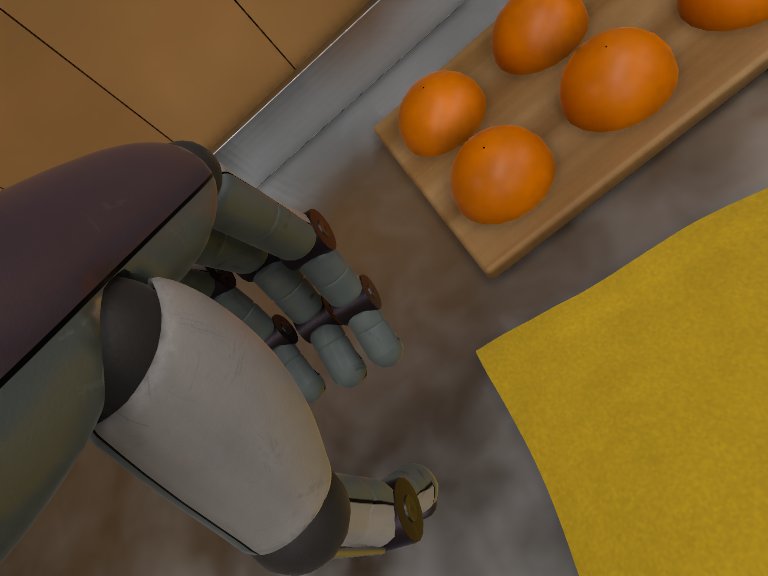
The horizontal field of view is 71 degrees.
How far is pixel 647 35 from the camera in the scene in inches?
13.04

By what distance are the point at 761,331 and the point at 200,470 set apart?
0.28 meters

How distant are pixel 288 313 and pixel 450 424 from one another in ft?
0.57

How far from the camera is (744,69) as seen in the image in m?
0.32

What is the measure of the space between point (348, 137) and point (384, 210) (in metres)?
0.11

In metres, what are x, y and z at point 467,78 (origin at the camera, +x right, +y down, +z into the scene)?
(0.064, -0.161, 0.411)

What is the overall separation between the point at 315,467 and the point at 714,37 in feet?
1.24

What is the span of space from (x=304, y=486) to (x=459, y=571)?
23.9 centimetres

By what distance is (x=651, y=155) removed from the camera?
13.18 inches

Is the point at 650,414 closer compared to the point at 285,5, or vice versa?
the point at 650,414

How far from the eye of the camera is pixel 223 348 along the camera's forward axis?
0.08 metres

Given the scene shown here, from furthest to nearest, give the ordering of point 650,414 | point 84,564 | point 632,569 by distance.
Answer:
point 84,564 → point 650,414 → point 632,569

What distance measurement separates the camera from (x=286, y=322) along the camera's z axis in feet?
0.69

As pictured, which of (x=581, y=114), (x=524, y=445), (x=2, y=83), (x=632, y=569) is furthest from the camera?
(x=2, y=83)

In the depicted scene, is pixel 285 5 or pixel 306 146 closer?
pixel 285 5

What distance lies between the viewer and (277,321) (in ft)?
0.67

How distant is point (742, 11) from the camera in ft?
1.06

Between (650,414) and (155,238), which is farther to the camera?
(650,414)

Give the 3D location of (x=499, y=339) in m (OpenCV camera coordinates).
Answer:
(0.072, 0.032, 0.335)

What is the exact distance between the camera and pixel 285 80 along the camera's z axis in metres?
0.49

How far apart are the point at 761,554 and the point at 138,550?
0.42 meters

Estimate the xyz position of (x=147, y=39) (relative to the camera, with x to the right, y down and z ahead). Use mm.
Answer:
(-191, -200, 431)

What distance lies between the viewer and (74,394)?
0.07m
